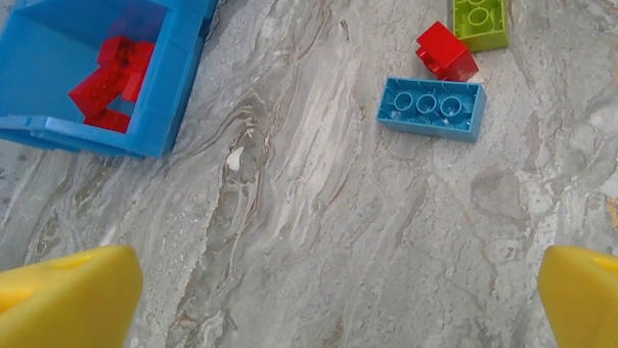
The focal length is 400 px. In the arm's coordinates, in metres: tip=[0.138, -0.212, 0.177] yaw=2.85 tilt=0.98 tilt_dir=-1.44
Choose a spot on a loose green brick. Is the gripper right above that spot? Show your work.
Loose green brick: at (479, 0)
Going straight down, the gripper lands at: (491, 283)
Error right in the image ≈ 0.021 m (measured parallel to the ground, though from here the point appears left of the landing spot)
Error up in the image ≈ 0.178 m
Image right, in the arm's axes = (cos(yaw), sin(yaw)) = (cos(2.85), sin(2.85)) = (-0.958, 0.287)
Image up, in the arm's axes = (-sin(yaw), cos(yaw)) = (-0.287, -0.958)
Move = error right · image right + error up · image up = 0.021 · (-0.958, 0.287) + 0.178 · (-0.287, -0.958) = (-0.071, -0.164) m
Target = tip + move = (0.138, -0.212) + (-0.071, -0.164) = (0.067, -0.376) m
Length of the move = √((-0.071)² + (-0.164)²) = 0.179 m
Lined up (within 0.02 m)? 0.179 ≥ 0.02, so no
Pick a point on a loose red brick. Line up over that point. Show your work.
Loose red brick: at (446, 51)
Going straight down, the gripper lands at: (491, 283)
Error right in the image ≈ -0.001 m
Error up in the image ≈ 0.134 m
Image right, in the arm's axes = (cos(yaw), sin(yaw)) = (cos(2.85), sin(2.85)) = (-0.958, 0.287)
Image up, in the arm's axes = (-sin(yaw), cos(yaw)) = (-0.287, -0.958)
Move = error right · image right + error up · image up = -0.001 · (-0.958, 0.287) + 0.134 · (-0.287, -0.958) = (-0.037, -0.129) m
Target = tip + move = (0.138, -0.212) + (-0.037, -0.129) = (0.101, -0.341) m
Length of the move = √((-0.037)² + (-0.129)²) = 0.134 m
Lined up before the move (within 0.02 m)? 0.134 ≥ 0.02, so no
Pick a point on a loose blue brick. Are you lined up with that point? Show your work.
Loose blue brick: at (431, 107)
Going straight down, the gripper lands at: (491, 283)
Error right in the image ≈ -0.020 m
Error up in the image ≈ 0.108 m
Image right, in the arm's axes = (cos(yaw), sin(yaw)) = (cos(2.85), sin(2.85)) = (-0.958, 0.287)
Image up, in the arm's axes = (-sin(yaw), cos(yaw)) = (-0.287, -0.958)
Move = error right · image right + error up · image up = -0.020 · (-0.958, 0.287) + 0.108 · (-0.287, -0.958) = (-0.012, -0.109) m
Target = tip + move = (0.138, -0.212) + (-0.012, -0.109) = (0.126, -0.321) m
Length of the move = √((-0.012)² + (-0.109)²) = 0.110 m
Lined up (within 0.02 m)? 0.110 ≥ 0.02, so no
